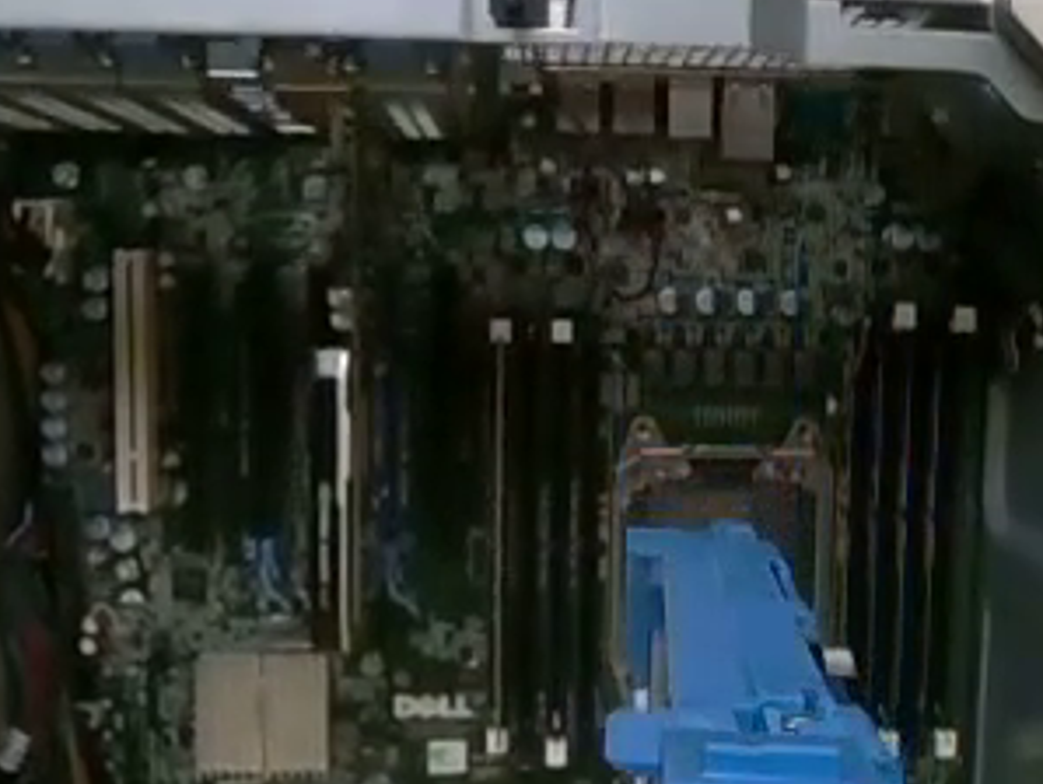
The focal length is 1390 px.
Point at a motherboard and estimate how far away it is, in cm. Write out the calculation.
Pixel: (505, 260)
Opposite edges: (70, 578), (980, 441)
Size in the image = √((980 - 70)² + (578 - 441)²) = 920 px
Real size ≈ 31.8 cm
Depth = focal length · real size / size in the image = 1390 · 31.8 / 920 = 48.0 cm
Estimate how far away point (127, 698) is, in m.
0.478
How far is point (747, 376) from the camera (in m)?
0.479
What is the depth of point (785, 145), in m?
0.472
